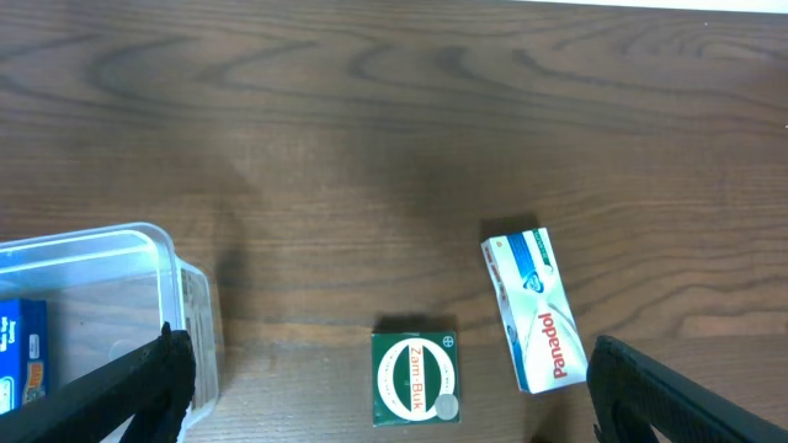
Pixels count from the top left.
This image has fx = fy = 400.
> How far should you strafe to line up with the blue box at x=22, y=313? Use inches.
10.0 inches left
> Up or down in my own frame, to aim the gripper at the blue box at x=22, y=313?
Down
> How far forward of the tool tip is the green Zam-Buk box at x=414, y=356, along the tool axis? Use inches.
5.9 inches
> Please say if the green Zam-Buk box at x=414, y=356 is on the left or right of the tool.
Right
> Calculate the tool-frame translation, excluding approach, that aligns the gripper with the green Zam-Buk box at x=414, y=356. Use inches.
0.6 inches right, then 5.5 inches down
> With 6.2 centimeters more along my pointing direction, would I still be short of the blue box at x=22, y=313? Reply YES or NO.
YES
